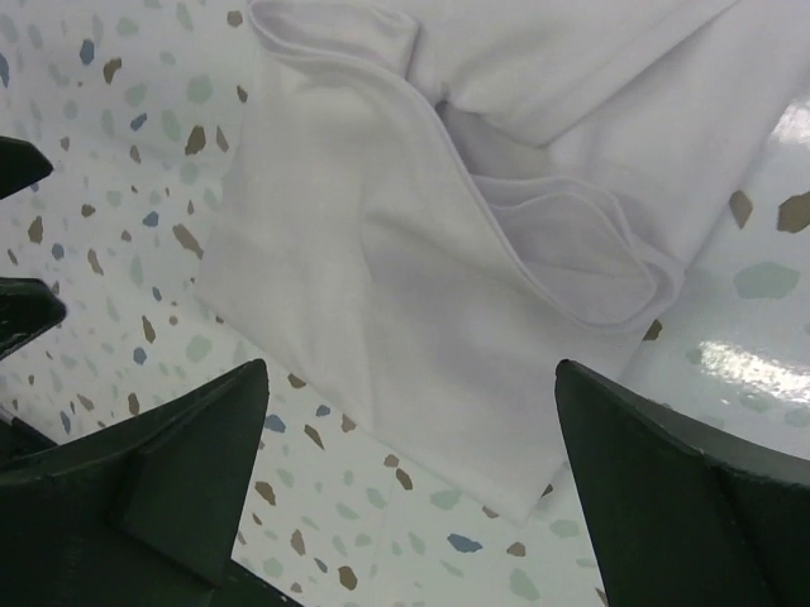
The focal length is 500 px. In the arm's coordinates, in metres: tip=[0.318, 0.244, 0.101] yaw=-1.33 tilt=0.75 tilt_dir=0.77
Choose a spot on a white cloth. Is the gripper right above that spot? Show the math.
White cloth: pixel (414, 253)
Where the gripper would land: (497, 306)
Offset right in the picture ~ -0.042 m
Offset up in the picture ~ 0.023 m
Picture right, in the arm's axes = (cos(yaw), sin(yaw)) = (cos(-1.33), sin(-1.33)) = (0.238, -0.971)
Picture up, in the arm's axes = (-sin(yaw), cos(yaw)) = (0.971, 0.238)
Move = offset right * picture right + offset up * picture up = -0.042 * (0.238, -0.971) + 0.023 * (0.971, 0.238) = (0.012, 0.046) m
Goal = tip + move = (0.318, 0.244) + (0.012, 0.046) = (0.330, 0.290) m
Length of the move = sqrt(0.012**2 + 0.046**2) = 0.048 m
Lined up (within 0.02 m)? 0.048 >= 0.02, so no
